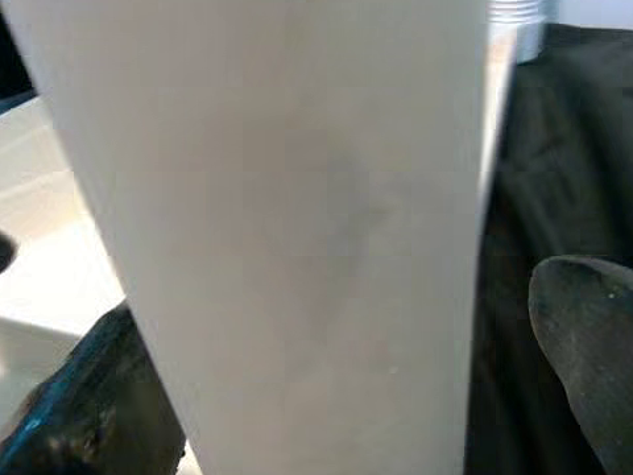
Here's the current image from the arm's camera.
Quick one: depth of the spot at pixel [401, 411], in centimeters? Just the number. 6.2
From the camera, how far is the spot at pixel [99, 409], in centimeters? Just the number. 6.4
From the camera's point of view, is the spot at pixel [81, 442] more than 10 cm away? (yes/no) no
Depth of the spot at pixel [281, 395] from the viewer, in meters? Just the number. 0.059
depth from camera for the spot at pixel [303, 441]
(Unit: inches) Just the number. 2.4
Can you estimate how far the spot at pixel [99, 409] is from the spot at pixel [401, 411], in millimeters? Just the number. 36
